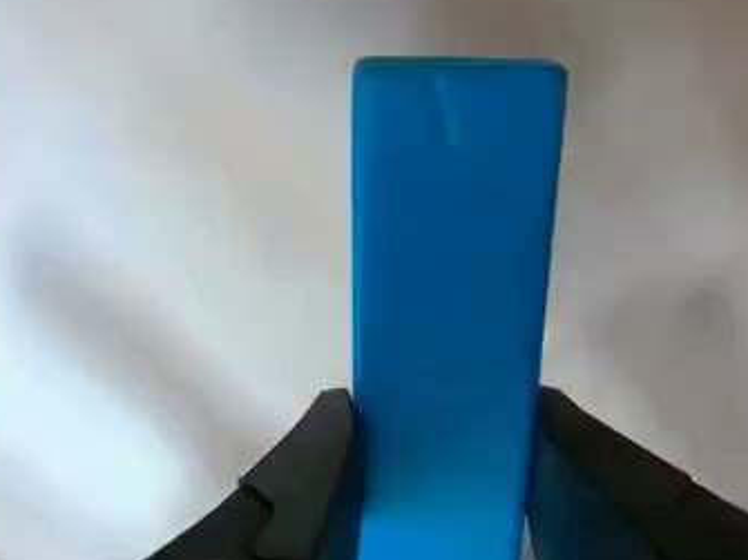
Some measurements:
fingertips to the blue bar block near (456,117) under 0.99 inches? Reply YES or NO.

NO

